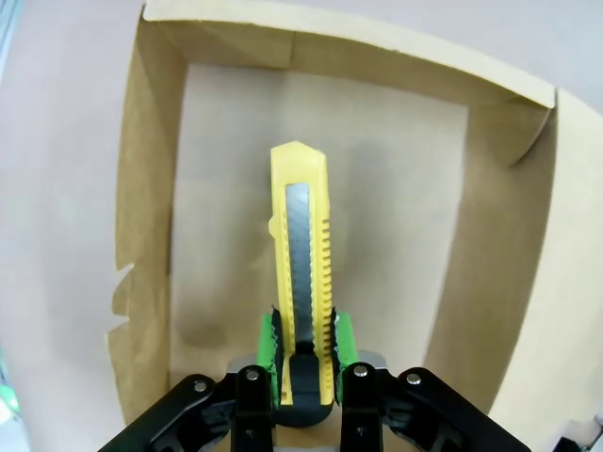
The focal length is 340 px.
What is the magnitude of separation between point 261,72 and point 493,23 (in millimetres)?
179

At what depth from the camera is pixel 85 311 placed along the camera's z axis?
0.204m

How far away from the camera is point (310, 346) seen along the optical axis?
0.146 m

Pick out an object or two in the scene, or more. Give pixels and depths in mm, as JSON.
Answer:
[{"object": "box wall", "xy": [151, 188], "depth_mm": 154}]

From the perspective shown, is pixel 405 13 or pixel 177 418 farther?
pixel 405 13

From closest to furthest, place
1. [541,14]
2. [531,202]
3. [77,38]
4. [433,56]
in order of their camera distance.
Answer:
1. [433,56]
2. [531,202]
3. [77,38]
4. [541,14]

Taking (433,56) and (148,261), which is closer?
(433,56)

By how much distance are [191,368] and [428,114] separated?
231 mm

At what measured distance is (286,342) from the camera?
0.146 m

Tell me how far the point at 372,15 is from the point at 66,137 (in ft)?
0.713

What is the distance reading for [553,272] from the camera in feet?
0.437

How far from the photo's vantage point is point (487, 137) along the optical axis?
181 mm

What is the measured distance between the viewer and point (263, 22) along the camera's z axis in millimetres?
105

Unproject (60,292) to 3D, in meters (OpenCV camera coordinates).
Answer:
(-0.172, 0.042, 0.201)

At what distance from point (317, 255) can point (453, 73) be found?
0.096 meters

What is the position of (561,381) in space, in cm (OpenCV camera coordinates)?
(16.7, 9.5, 16.0)

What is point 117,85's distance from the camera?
183mm

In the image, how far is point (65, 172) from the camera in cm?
18.8
